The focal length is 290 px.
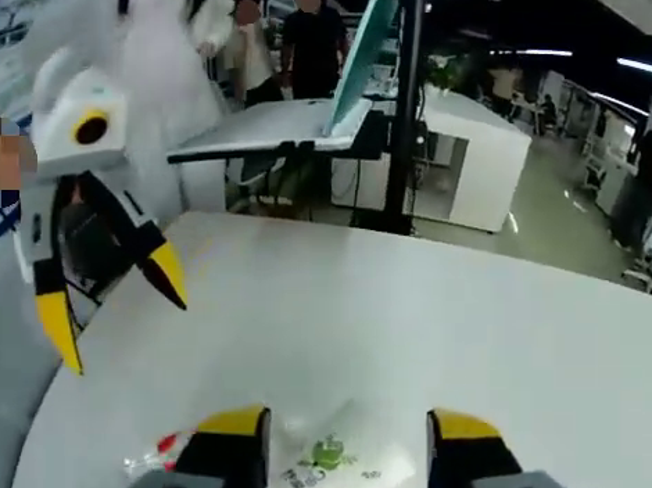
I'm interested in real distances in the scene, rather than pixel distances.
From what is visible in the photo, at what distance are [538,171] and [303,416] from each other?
426.2 centimetres

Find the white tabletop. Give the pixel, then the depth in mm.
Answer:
(512, 348), 263 mm

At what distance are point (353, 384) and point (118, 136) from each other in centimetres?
27.6

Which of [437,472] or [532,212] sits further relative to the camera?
[532,212]

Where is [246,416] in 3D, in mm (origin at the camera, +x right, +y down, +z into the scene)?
(-31, 63, 91)

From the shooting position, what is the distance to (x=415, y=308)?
0.315m

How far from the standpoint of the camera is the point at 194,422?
0.205 meters

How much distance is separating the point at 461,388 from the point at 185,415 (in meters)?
0.262

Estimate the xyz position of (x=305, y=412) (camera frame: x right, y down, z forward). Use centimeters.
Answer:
(-1.9, 14.3, 21.9)

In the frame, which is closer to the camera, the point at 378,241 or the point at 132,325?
the point at 132,325

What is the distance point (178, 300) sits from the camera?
18.9 centimetres

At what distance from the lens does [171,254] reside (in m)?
0.191

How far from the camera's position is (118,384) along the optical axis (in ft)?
0.736

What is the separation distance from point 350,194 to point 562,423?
1802 mm

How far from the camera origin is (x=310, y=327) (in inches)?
11.58

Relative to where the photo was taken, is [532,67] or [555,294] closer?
[555,294]

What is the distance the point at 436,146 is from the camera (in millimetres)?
2457

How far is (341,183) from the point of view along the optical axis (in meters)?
1.879
